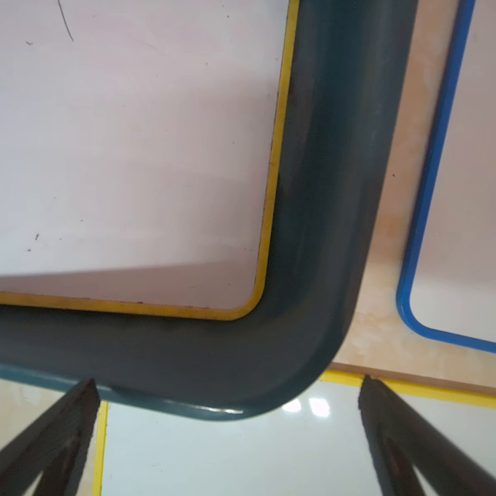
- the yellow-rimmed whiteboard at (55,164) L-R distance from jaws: Left by 102 mm
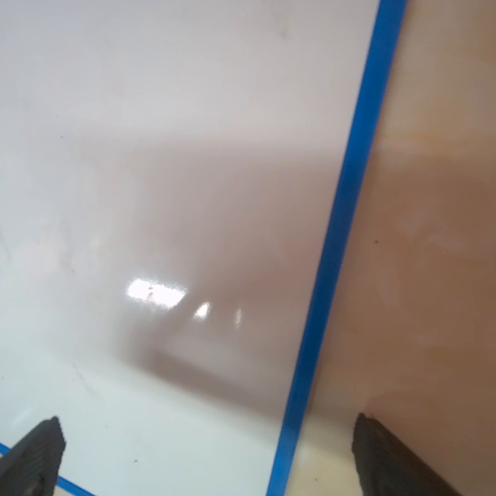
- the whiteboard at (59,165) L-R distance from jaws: Left by 53 mm
